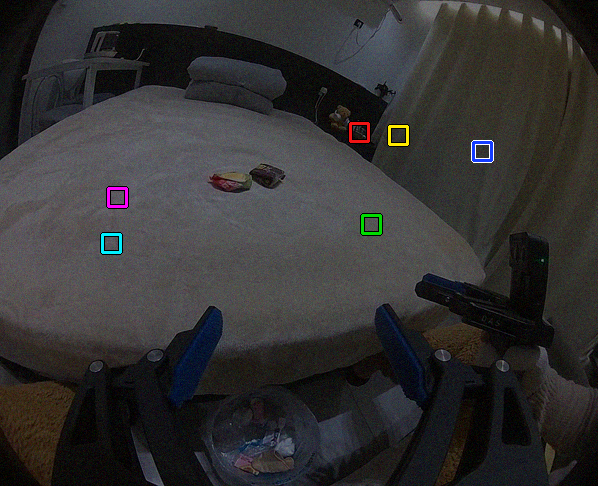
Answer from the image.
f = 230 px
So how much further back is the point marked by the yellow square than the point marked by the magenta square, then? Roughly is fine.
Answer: 63 in
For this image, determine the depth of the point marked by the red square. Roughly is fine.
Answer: 85 in
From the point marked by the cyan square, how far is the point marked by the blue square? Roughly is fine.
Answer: 67 in
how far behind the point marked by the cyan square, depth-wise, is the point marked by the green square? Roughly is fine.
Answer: 11 in
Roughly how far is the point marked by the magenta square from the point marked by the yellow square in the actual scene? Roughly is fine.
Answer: 87 in
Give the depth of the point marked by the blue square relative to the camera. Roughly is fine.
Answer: 40 in
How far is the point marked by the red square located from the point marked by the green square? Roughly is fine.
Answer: 84 in
